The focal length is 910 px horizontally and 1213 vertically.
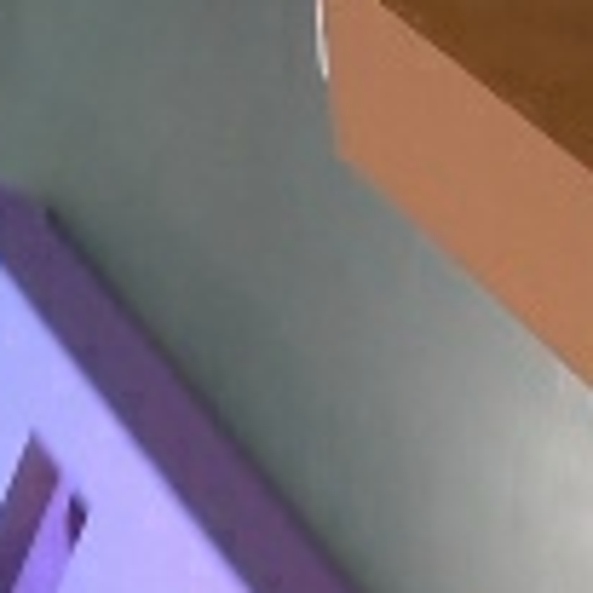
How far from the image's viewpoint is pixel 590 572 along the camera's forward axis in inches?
10.20

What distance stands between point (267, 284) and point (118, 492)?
7.9 centimetres

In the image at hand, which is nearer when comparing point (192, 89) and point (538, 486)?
point (538, 486)

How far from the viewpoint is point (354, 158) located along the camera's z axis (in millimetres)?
170

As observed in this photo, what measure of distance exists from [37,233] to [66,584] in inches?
4.70

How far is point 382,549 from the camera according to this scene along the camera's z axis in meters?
0.300

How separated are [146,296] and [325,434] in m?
0.093

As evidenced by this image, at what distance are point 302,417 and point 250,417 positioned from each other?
23mm

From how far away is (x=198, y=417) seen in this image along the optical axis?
0.332m

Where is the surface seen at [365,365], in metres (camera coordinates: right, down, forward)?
(0.024, 0.018, 0.310)

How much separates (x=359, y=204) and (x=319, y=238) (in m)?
0.018

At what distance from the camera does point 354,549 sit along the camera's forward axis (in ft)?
1.002

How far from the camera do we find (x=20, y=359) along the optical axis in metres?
0.323

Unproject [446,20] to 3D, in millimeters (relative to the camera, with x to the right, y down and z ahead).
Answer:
(24, -33, 143)

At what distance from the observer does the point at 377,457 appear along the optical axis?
0.304 meters

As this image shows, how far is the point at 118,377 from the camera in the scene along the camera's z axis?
32.2cm

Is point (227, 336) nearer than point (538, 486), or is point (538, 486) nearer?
point (538, 486)

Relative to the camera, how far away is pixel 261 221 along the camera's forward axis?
0.340m

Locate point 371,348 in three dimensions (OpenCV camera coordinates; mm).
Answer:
(26, 13, 309)

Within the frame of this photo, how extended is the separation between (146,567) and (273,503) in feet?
0.165
